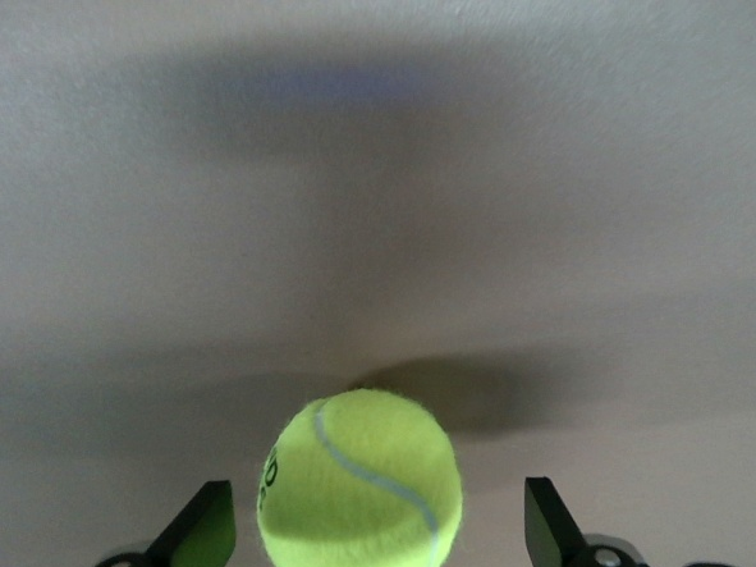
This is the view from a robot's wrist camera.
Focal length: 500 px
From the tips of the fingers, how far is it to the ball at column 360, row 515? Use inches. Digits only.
1.0

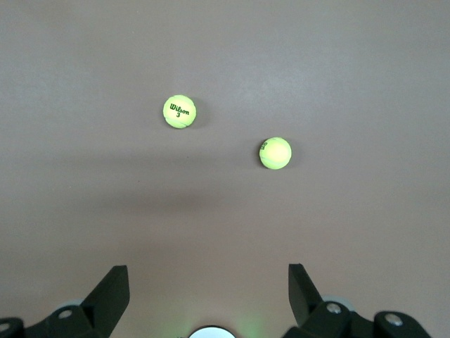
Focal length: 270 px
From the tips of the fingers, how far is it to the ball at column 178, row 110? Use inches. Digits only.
17.0

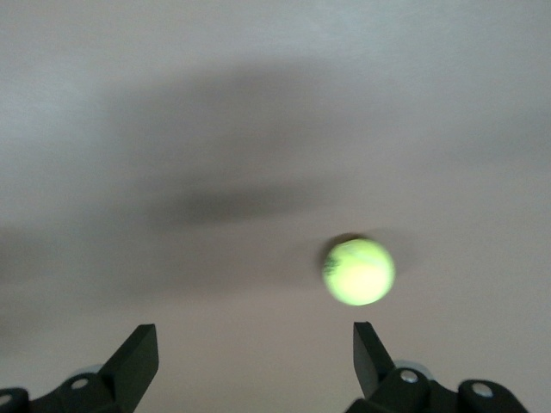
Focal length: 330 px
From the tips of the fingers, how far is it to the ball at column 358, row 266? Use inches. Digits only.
7.5

